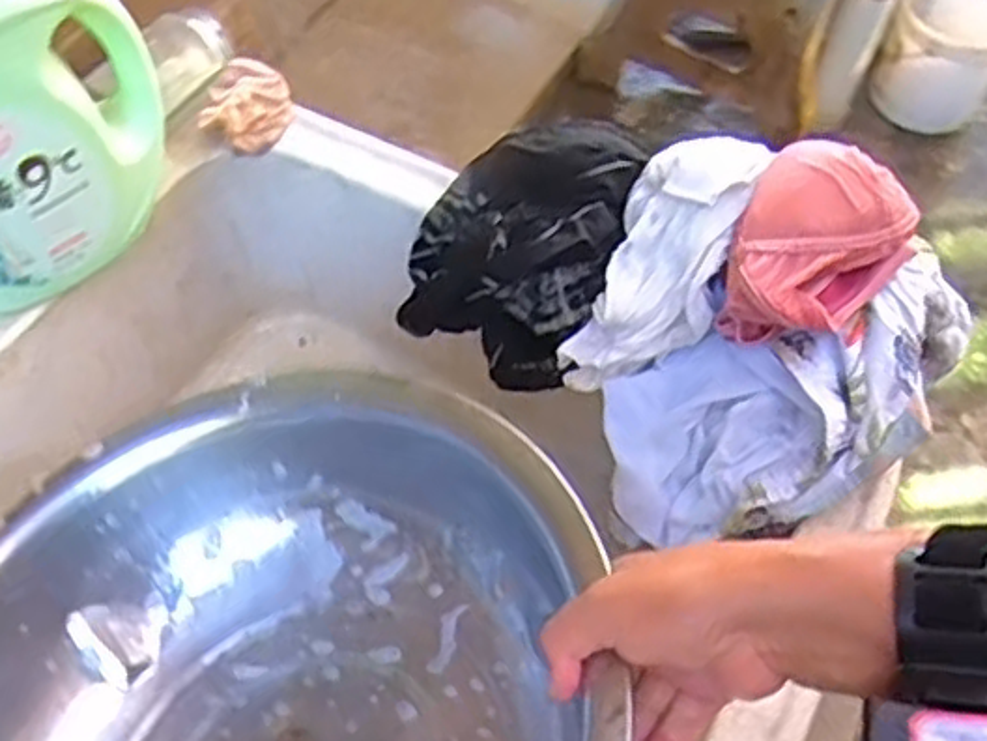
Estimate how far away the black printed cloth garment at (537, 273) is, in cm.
68.6
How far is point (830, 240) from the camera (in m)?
0.560
